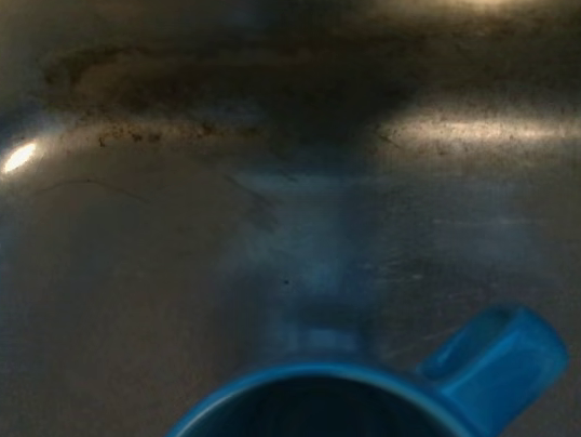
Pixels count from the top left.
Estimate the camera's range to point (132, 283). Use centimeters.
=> 15.7 centimeters.
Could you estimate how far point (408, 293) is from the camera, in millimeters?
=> 147 millimeters.
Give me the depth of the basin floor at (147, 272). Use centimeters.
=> 15.7 centimeters.
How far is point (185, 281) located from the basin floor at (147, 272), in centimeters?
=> 1.0 centimeters.
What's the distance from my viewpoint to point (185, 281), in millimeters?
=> 155 millimeters.
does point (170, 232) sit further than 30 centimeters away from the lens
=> No.
